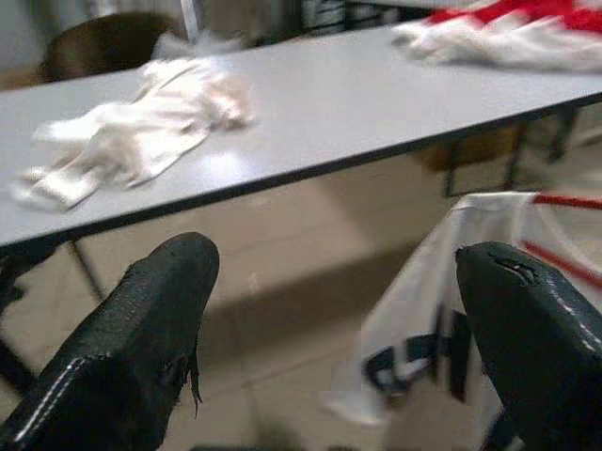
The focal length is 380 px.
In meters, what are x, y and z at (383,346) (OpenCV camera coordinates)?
(0.091, 0.137, 0.445)

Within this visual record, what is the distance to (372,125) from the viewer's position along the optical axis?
458 millimetres

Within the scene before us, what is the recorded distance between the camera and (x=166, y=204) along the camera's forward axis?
14.36 inches

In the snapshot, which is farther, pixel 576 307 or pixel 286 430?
pixel 286 430

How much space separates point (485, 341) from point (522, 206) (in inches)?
10.47

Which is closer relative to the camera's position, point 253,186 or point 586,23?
point 253,186

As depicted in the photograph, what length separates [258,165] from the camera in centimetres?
40.4

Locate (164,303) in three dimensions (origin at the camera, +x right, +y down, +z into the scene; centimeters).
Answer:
(-2.5, 1.3, 6.9)

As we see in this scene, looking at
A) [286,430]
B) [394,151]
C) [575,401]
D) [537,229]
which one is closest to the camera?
[575,401]

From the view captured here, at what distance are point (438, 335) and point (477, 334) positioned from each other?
0.346 m

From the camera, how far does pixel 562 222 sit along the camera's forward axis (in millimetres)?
300

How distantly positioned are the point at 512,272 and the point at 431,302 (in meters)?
0.339

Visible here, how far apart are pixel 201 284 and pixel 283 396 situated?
908 millimetres

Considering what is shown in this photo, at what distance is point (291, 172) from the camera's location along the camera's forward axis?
391 millimetres

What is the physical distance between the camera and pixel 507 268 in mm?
79

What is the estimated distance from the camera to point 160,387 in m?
0.067

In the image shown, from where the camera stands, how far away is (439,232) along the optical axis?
1.246 ft

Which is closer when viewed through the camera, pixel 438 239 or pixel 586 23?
pixel 438 239

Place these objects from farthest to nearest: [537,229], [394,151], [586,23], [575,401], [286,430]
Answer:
[286,430] > [586,23] > [394,151] > [537,229] > [575,401]

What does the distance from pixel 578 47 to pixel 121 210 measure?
2.192 ft

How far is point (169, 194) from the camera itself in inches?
14.73

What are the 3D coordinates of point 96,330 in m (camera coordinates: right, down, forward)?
(-0.033, 0.016, 0.060)

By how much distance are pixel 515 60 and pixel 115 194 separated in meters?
0.612
